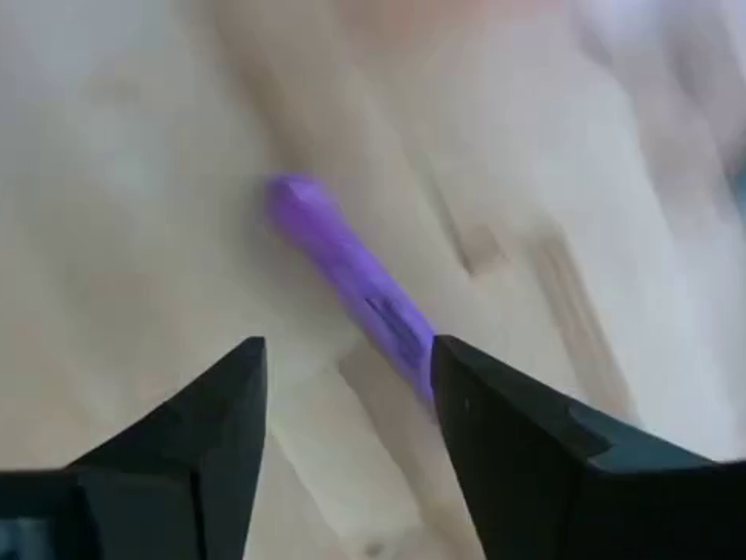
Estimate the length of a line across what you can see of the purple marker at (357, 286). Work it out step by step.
Physical size ≈ 1.9 cm
Endpoints: (341, 300), (383, 266)
Size in pixels = √((383 − 341)² + (300 − 266)²) = 54 px
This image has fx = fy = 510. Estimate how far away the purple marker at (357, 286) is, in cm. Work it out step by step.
Distance from the camera = focal length × physical size ÷ size in pixels = 510 × 1.9 ÷ 54 = 17.9 cm
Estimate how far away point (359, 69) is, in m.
0.17
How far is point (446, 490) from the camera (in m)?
0.20
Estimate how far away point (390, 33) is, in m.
0.17
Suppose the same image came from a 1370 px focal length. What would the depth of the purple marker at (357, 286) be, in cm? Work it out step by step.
Distance from the camera = focal length × physical size ÷ size in pixels = 1370 × 1.9 ÷ 54 = 48.2 cm
